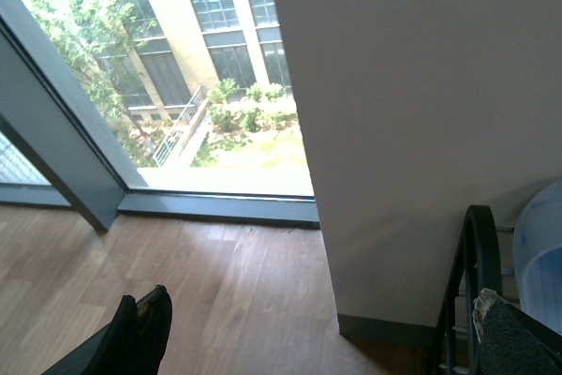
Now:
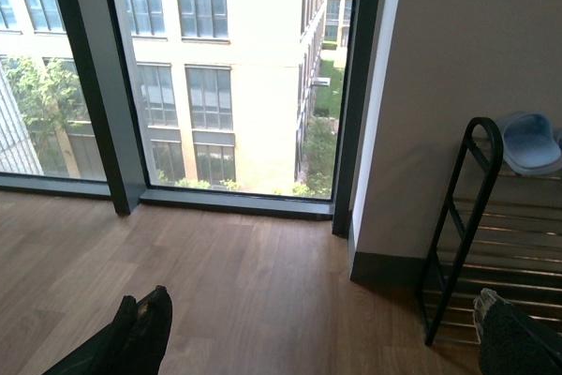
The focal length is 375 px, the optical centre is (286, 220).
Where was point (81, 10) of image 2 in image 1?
out of view
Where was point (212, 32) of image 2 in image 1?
out of view
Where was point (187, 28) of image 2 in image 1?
out of view
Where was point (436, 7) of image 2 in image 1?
out of view
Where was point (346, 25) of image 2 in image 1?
out of view
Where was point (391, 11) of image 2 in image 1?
out of view
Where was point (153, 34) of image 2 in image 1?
out of view
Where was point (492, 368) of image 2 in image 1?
on the gripper
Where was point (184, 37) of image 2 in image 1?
out of view
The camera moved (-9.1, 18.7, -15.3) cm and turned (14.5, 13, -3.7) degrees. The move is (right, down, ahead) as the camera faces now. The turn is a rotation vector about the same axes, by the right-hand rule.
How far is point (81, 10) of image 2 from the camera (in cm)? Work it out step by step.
Same point in image 1: out of view, so can't triangulate
Depth ≈ 100.3 cm
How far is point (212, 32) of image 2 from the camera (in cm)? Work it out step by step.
Same point in image 1: out of view, so can't triangulate
Depth ≈ 114.8 cm
